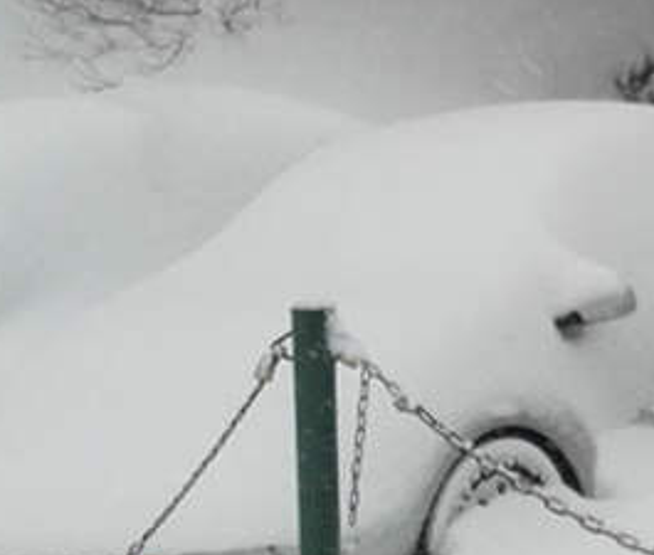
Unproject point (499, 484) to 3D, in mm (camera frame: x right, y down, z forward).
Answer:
(492, 590, 5936)

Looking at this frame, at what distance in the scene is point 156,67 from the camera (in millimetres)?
15505

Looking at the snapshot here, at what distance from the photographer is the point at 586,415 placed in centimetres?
623

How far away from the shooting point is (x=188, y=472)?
5.84 meters

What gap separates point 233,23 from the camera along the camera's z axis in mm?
15625

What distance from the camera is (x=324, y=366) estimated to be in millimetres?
4746

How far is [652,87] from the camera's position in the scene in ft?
49.9

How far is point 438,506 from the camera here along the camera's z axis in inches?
228

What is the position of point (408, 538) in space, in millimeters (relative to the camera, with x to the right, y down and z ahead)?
(224, 719, 5735)

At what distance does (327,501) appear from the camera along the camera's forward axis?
4.74 meters

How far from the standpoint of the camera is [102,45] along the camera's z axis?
16.1 m
